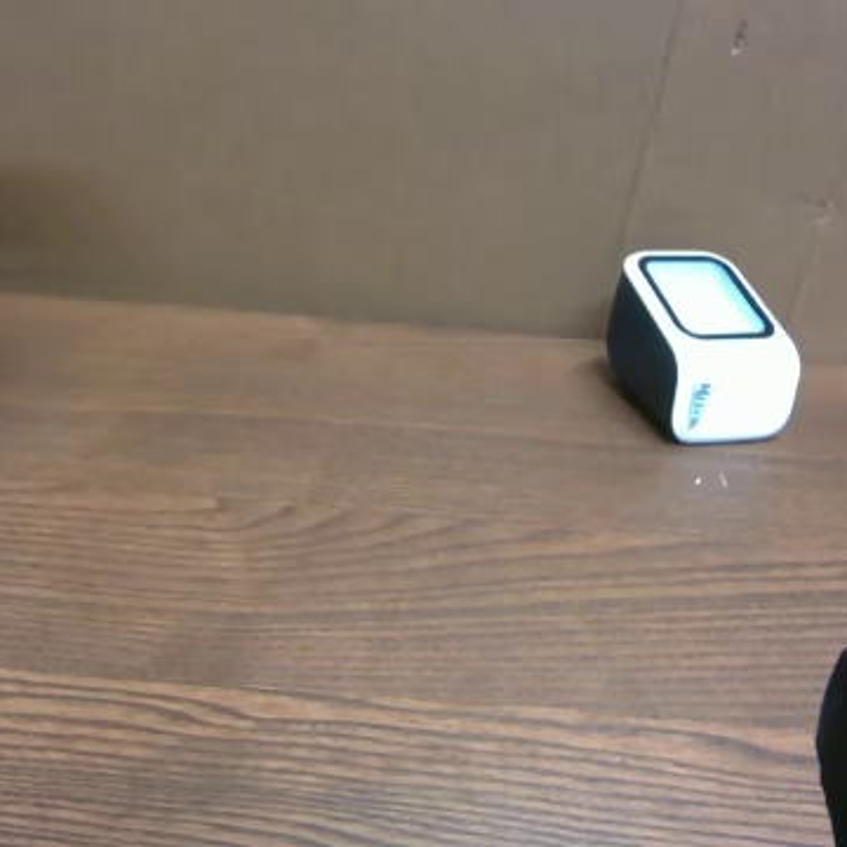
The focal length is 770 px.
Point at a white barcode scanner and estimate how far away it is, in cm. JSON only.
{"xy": [704, 356], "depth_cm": 46.6}
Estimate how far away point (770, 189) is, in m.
0.562
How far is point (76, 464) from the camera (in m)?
0.426
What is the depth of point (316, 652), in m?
0.322
